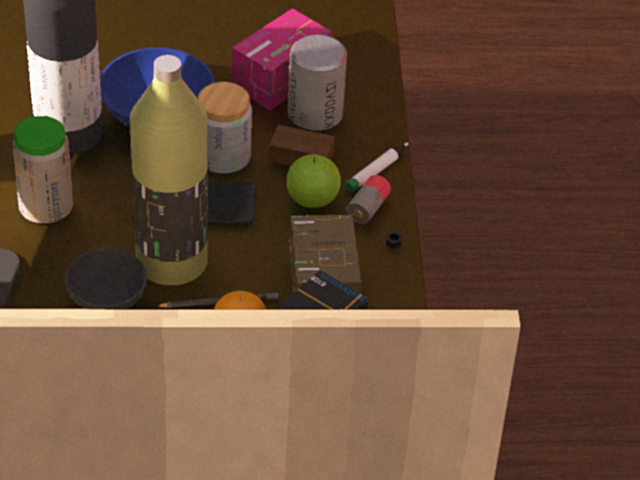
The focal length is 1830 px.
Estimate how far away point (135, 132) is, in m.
2.085
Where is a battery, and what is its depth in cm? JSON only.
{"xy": [368, 199], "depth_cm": 231.0}
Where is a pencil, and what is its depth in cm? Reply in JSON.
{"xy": [211, 301], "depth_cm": 220.8}
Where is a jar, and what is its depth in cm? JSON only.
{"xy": [227, 126], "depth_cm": 231.8}
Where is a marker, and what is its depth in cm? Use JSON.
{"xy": [374, 168], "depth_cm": 237.8}
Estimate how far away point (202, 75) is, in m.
2.462
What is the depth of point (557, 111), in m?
3.739
